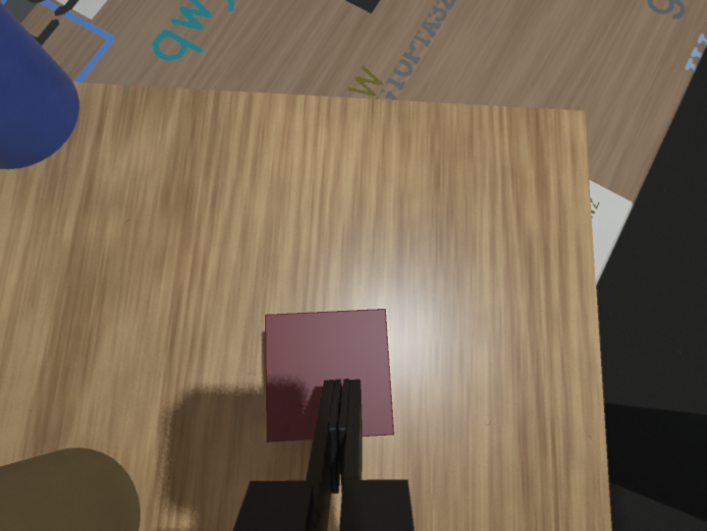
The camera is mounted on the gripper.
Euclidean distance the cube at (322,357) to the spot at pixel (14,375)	161 mm.
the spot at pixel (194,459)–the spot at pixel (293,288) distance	94 mm.
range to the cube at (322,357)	194 mm.
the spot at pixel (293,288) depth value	249 mm.
